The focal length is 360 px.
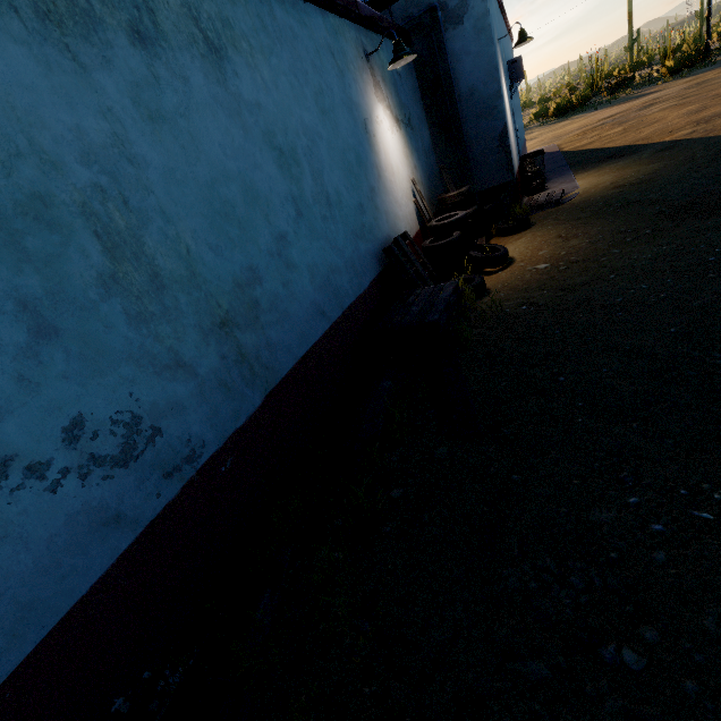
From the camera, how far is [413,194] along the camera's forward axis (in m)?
6.88

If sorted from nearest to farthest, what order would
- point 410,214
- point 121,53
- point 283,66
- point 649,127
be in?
point 121,53, point 283,66, point 410,214, point 649,127

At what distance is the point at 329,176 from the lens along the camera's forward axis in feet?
13.9

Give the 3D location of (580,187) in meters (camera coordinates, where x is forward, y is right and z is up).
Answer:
(8.73, 5.31, 4.17)

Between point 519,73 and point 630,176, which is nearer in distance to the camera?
point 630,176

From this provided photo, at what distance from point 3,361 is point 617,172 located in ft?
38.1

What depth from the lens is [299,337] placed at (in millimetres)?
3447

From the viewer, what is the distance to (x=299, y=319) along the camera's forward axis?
11.4ft

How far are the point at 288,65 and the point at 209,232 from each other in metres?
2.44

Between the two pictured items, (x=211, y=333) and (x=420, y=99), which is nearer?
(x=211, y=333)

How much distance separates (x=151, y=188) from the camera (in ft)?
7.58

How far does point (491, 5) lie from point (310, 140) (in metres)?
7.52

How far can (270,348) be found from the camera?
3084 mm

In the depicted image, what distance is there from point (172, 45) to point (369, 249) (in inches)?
113

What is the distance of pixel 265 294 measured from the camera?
10.2 ft

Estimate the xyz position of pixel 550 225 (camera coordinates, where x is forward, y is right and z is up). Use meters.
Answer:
(6.97, 3.65, 2.61)

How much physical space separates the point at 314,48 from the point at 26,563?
540 cm

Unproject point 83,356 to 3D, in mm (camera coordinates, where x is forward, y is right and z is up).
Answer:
(1882, -1439, 23)

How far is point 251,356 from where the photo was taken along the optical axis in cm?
289

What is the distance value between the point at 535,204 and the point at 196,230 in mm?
8827

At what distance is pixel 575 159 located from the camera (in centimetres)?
1262

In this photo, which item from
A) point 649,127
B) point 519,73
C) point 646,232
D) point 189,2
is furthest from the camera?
point 649,127

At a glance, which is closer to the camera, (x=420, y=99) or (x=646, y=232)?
(x=646, y=232)
